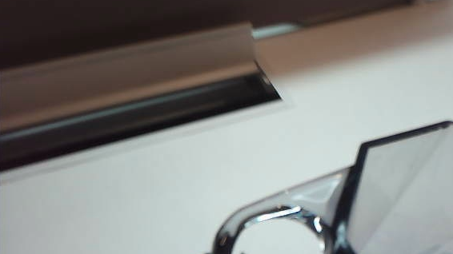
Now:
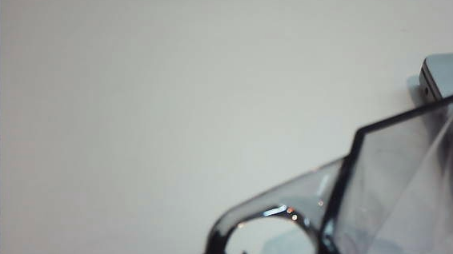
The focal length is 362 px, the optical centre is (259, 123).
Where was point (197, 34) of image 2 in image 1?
out of view
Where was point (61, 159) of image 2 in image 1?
out of view
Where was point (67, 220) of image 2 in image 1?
out of view
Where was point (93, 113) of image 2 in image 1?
out of view
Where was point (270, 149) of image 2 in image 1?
out of view
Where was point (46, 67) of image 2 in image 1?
out of view
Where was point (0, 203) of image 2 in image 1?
out of view
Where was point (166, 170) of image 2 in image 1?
out of view
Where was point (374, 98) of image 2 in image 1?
out of view
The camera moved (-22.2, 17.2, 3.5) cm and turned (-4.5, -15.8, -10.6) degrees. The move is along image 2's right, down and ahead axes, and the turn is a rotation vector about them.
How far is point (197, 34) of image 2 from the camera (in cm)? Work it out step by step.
In image 1: out of view, so can't triangulate
Depth by eye ≈ 30.3 cm
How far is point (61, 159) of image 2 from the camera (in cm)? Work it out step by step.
In image 1: out of view, so can't triangulate
Depth by eye ≈ 22.5 cm
